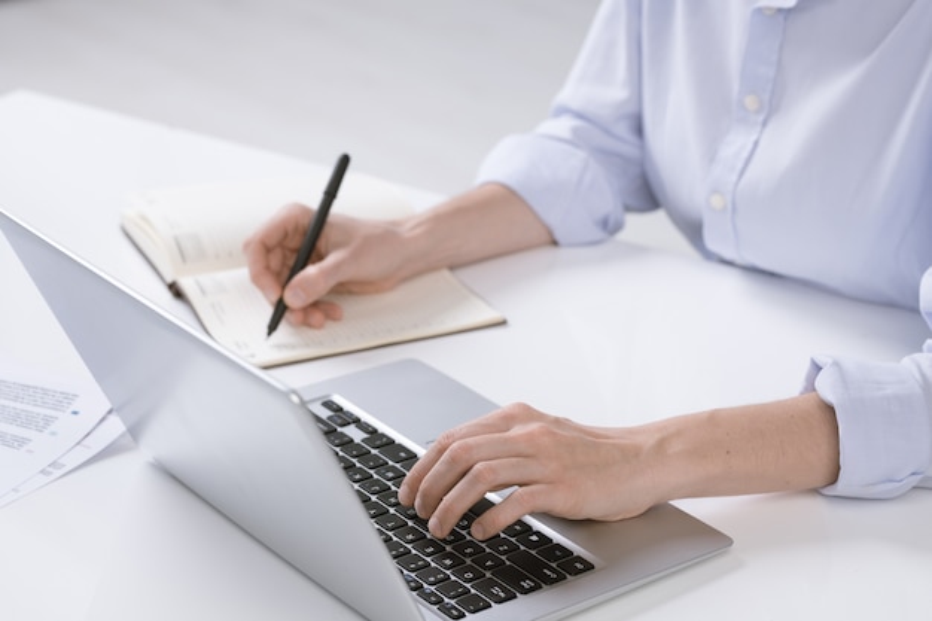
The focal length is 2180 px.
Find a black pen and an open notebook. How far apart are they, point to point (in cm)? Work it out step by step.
Black pen: pixel (311, 236), depth ≈ 156.0 cm
Open notebook: pixel (243, 311), depth ≈ 152.6 cm
Difference in the image plane ≈ 7.1 cm
Depth difference = 156.0 - 152.6 = 3.4 cm
Distance = √(difference in the image plane² + depth difference²) = √(7.1² + 3.4²) = 7.9 cm
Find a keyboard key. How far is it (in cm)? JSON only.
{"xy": [536, 568], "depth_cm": 120.7}
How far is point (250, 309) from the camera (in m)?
1.53
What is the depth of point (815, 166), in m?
1.52
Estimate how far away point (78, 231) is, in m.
1.64
